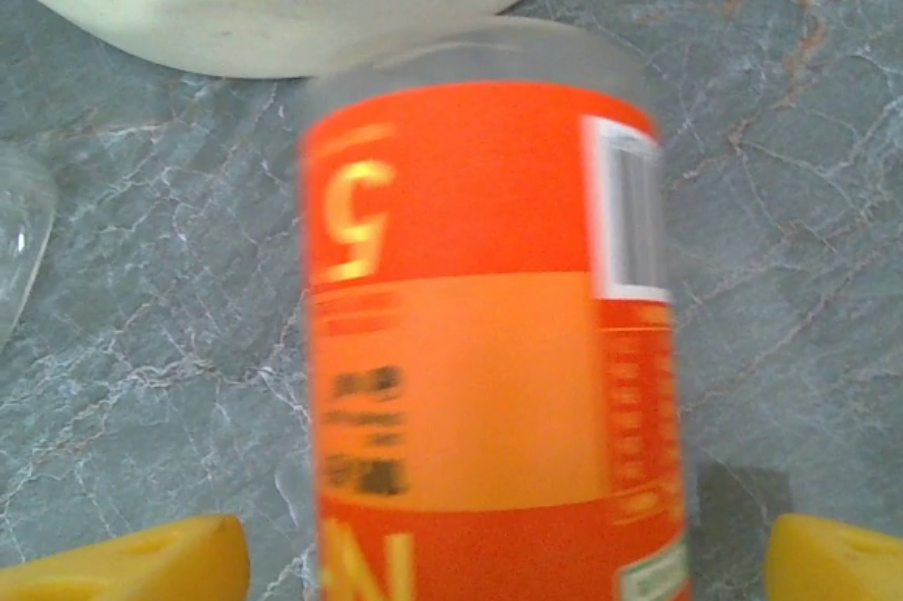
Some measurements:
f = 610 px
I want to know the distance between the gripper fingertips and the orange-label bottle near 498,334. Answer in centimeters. The gap between the jaw tips and the orange-label bottle near 498,334 is about 3.7 centimeters.
